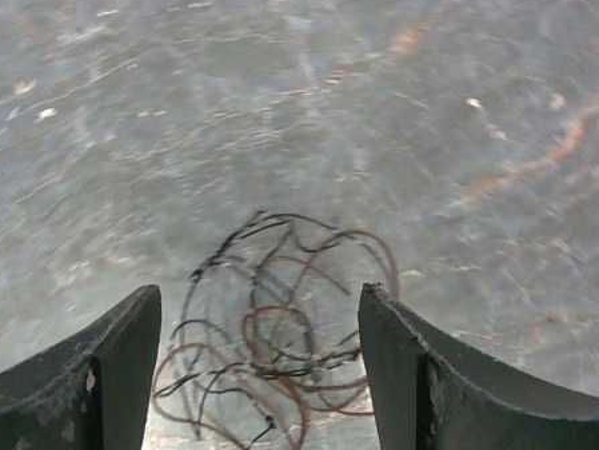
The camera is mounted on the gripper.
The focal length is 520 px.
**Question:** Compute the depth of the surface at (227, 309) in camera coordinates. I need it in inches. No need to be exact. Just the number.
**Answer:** 12

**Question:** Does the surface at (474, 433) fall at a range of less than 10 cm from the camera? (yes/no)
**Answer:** Yes

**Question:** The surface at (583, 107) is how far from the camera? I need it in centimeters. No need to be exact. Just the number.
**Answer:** 32

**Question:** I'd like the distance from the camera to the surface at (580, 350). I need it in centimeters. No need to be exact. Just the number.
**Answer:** 30

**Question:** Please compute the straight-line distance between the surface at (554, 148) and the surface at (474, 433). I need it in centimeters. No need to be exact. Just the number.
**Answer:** 28

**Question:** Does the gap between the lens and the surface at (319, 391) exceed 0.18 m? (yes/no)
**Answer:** Yes

